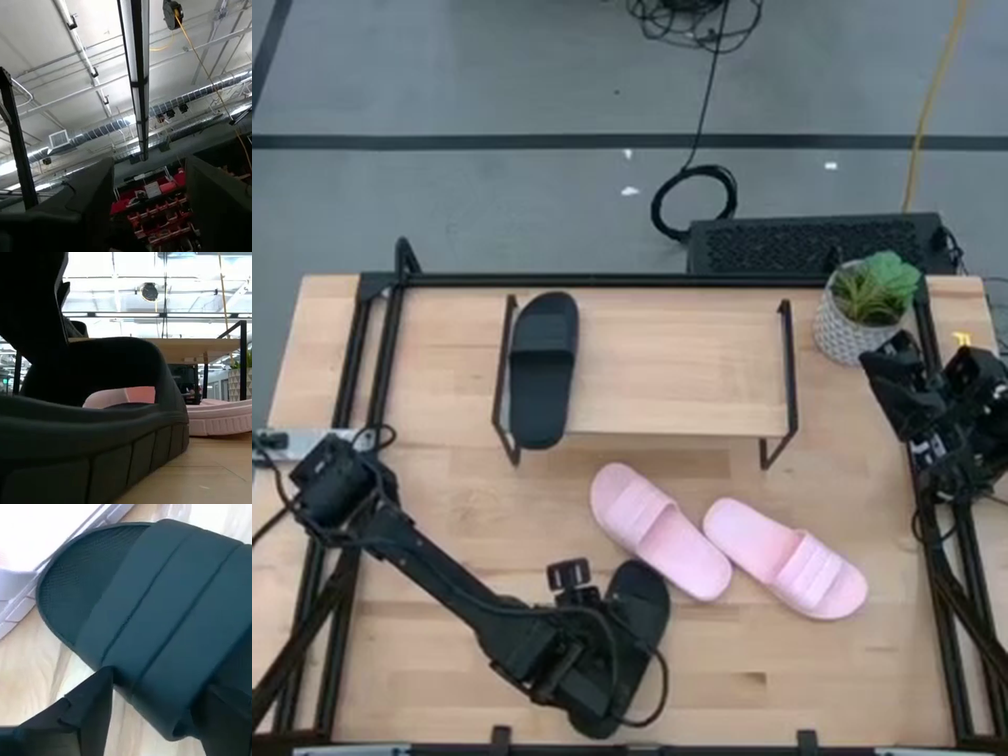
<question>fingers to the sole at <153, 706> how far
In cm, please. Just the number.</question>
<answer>1.5</answer>
